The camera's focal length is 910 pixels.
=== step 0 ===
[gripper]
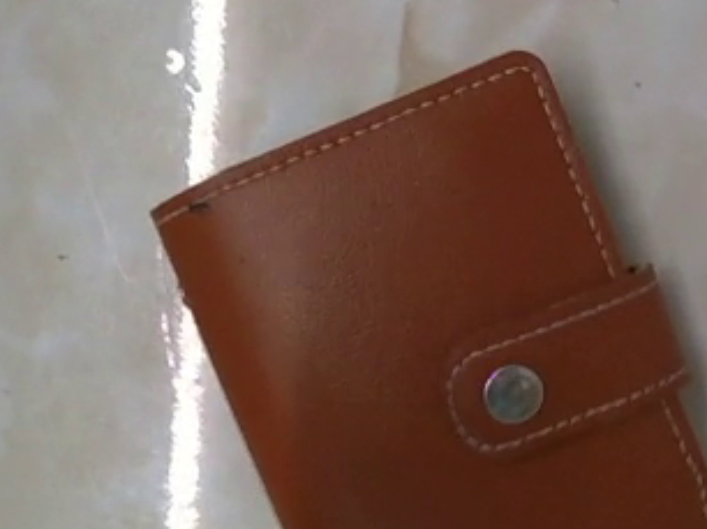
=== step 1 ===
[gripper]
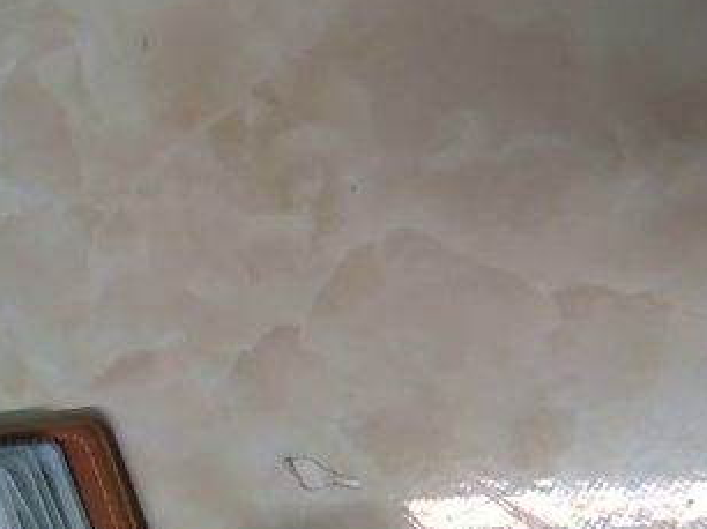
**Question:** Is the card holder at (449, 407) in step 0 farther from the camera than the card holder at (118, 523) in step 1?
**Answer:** no

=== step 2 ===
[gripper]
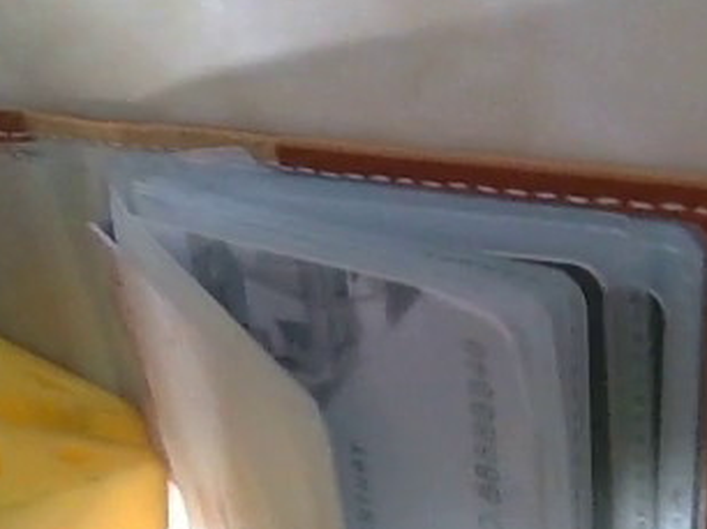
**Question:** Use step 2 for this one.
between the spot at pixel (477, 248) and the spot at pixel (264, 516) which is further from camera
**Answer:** the spot at pixel (264, 516)

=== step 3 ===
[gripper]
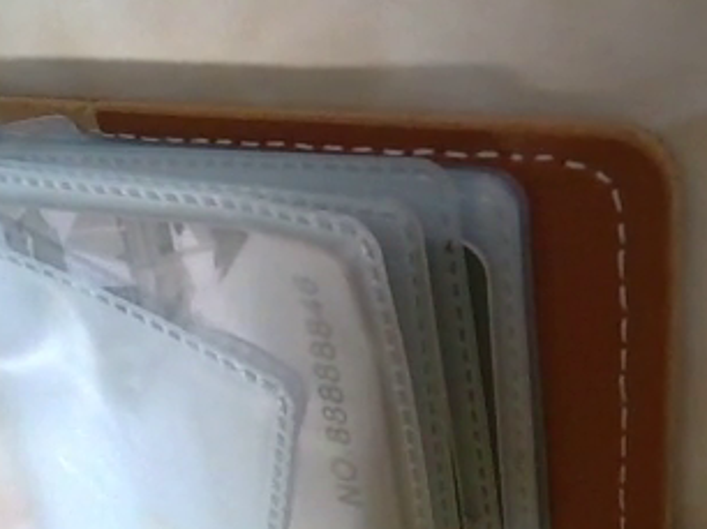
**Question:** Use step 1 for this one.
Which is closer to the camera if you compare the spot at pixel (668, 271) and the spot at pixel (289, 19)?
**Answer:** the spot at pixel (668, 271)

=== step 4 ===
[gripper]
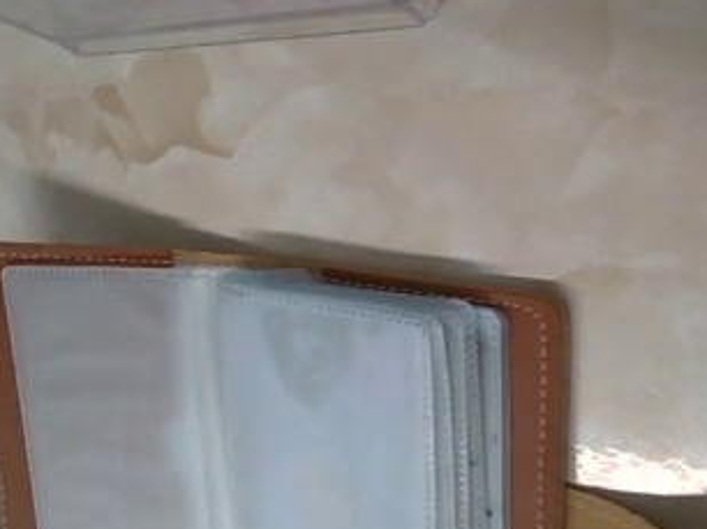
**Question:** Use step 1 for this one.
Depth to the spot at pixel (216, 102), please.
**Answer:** approximately 0.169 meters

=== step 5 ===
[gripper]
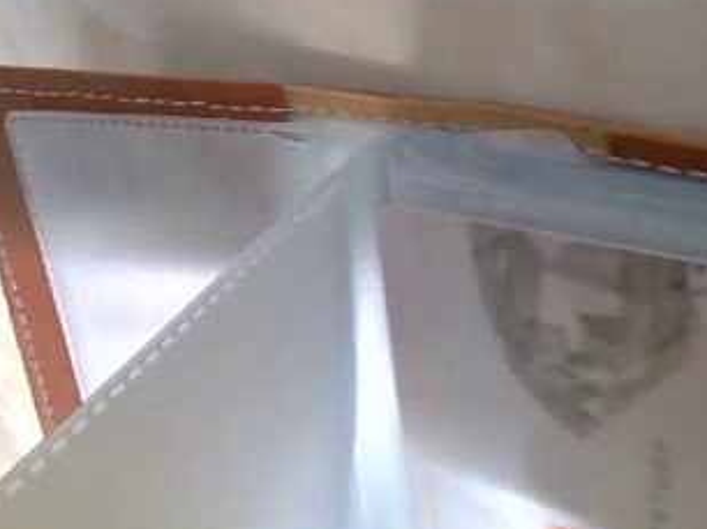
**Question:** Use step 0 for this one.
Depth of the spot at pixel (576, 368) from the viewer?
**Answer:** approximately 0.148 meters

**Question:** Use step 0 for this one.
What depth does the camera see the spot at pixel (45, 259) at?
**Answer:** approximately 0.185 meters

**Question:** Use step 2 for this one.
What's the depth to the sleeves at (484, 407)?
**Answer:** approximately 0.083 meters

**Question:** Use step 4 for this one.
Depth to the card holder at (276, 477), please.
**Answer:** approximately 0.215 meters

